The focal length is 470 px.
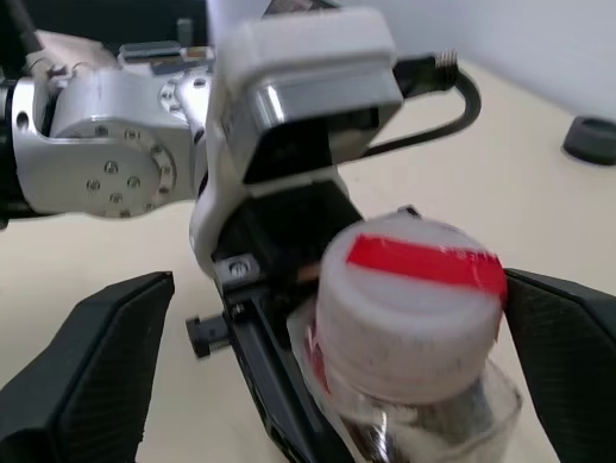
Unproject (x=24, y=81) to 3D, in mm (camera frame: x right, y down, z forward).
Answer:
(-129, -69, 208)

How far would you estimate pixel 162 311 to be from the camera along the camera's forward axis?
9.5 centimetres

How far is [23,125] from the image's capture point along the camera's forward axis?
202 mm

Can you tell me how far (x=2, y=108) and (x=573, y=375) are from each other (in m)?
0.23

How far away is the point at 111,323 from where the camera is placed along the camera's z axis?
7.2 cm

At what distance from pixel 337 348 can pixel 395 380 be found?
0.01m

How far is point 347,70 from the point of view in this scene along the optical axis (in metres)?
0.12

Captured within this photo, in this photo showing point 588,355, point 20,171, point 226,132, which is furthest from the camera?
point 20,171

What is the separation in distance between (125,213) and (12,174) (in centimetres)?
5.4

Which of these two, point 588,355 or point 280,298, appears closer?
point 588,355

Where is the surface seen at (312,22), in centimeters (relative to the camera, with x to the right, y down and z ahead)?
(0.1, -5.4, 12.2)

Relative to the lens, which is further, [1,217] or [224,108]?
[1,217]

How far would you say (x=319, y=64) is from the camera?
0.12m

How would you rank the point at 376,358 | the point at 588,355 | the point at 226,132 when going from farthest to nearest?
the point at 226,132 → the point at 376,358 → the point at 588,355

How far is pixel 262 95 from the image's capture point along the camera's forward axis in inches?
4.56

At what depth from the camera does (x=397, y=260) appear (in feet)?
0.34

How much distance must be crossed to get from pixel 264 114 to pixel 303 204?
0.186 ft

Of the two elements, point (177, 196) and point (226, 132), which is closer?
point (226, 132)

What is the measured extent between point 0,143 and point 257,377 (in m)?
0.16

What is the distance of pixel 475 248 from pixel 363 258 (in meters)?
0.02

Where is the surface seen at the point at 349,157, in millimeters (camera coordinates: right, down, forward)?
(13, -24, 155)

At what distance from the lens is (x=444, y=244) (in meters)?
0.10

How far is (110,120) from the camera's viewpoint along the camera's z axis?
202mm
